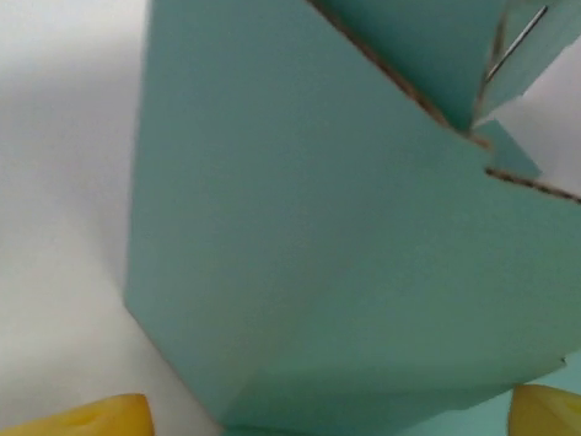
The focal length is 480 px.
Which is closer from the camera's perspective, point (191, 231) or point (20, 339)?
point (191, 231)

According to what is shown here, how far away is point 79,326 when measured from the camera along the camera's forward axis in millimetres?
120

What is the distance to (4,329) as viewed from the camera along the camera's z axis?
0.114 m

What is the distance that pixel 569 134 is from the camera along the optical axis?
268 mm

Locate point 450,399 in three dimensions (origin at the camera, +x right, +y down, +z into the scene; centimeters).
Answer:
(3.4, 3.9, 10.0)

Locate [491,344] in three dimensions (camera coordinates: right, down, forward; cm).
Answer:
(3.3, 2.0, 7.5)

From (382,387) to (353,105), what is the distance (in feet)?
0.214

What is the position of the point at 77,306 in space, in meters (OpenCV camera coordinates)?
(-0.053, 0.022, 0.123)

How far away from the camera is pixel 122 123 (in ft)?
0.514

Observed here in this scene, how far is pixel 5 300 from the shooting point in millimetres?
117

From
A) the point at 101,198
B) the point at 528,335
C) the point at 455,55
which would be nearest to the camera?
the point at 455,55

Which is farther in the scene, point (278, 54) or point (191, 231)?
point (191, 231)

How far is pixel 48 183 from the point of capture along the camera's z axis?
5.38 inches

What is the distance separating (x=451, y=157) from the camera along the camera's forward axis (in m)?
0.042

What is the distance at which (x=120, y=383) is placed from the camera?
117mm

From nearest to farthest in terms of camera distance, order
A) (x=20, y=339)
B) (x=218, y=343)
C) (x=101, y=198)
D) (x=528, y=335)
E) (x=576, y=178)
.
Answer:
(x=528, y=335)
(x=218, y=343)
(x=20, y=339)
(x=101, y=198)
(x=576, y=178)

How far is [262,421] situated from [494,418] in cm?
8.1

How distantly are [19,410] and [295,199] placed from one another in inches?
3.53

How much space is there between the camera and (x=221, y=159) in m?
0.065

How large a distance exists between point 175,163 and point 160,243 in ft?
0.073

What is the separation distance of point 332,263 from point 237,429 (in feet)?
0.261

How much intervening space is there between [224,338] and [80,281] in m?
0.056

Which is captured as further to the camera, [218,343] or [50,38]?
[50,38]
